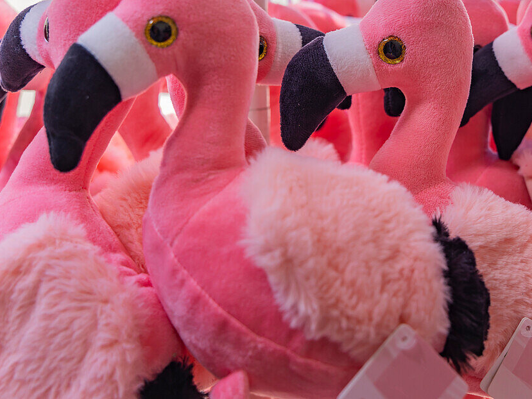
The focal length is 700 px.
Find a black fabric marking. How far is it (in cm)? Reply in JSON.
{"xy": [463, 301], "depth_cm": 37.0}
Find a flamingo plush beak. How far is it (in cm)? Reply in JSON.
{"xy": [92, 86], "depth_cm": 34.3}
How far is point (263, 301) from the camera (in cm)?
35.3
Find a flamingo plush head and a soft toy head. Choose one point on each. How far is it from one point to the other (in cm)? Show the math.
Flamingo plush head: pixel (381, 56), depth: about 42.8 cm
Soft toy head: pixel (152, 50), depth: about 35.8 cm
Difference across the image: about 12.5 cm
Depth difference = 42.8 - 35.8 = 7.0 cm
Distance = sqrt(difference across the image^2 + depth difference^2) = sqrt(12.5^2 + 7.0^2) = 14.3 cm
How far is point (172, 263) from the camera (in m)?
0.37
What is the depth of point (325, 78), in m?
0.41
